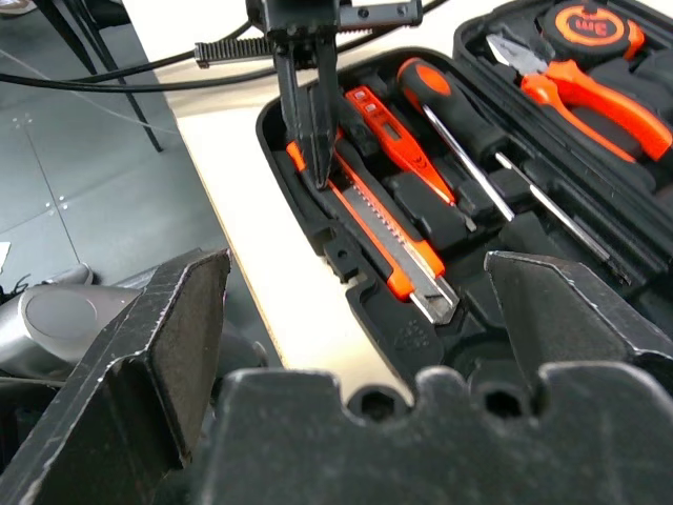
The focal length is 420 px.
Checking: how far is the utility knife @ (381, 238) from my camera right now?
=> The depth of the utility knife @ (381, 238) is 21.1 centimeters.
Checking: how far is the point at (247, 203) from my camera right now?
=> The depth of the point at (247, 203) is 24.8 centimeters.
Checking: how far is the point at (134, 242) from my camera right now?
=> The depth of the point at (134, 242) is 115.3 centimeters.
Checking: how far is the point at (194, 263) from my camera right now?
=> The depth of the point at (194, 263) is 8.1 centimeters.
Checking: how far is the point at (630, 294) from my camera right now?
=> The depth of the point at (630, 294) is 18.9 centimeters.
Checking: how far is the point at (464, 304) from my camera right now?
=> The depth of the point at (464, 304) is 19.3 centimeters.
